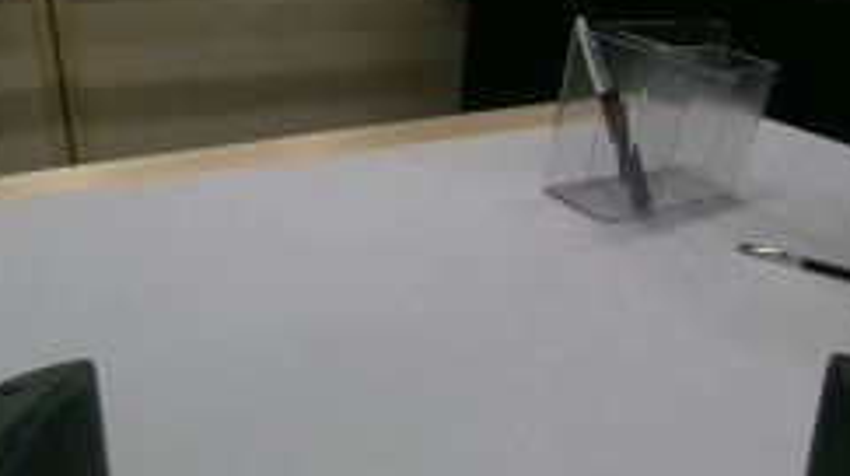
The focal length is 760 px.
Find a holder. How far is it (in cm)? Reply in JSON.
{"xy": [694, 85], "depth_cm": 42.5}
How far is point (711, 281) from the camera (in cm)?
39.6
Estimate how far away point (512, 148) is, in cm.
55.2
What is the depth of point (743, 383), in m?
0.32
